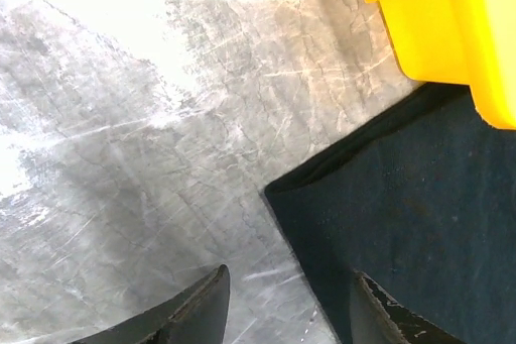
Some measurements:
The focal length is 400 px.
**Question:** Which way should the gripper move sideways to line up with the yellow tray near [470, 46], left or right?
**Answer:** Right.

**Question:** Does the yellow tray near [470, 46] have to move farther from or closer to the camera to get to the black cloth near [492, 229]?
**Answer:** Farther.

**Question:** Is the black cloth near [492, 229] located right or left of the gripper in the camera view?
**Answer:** Right.

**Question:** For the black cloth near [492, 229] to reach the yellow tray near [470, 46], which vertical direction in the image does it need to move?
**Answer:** Up.

